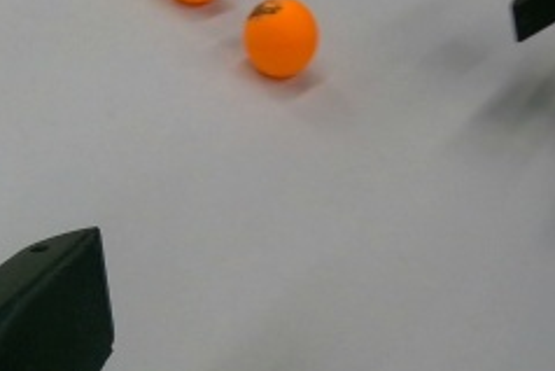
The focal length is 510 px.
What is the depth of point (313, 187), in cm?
23.5
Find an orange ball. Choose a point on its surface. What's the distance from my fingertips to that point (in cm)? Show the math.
Where the fingertips would meet: at (350, 247), depth ≈ 11.2 cm
Orange ball: at (278, 29), depth ≈ 25.3 cm
Ahead = object depth − fingertip depth = 25.3 − 11.2 = 14.1 cm
Right of the fingertips ≈ -2.3 cm
Down from the fingertips ≈ -10.7 cm
Total distance = √(ahead² + right² + down²) = √(14.1² + (-2.3)² + (-10.7)²) = 17.8 cm
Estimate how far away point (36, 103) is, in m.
0.23
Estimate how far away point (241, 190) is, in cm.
22.4
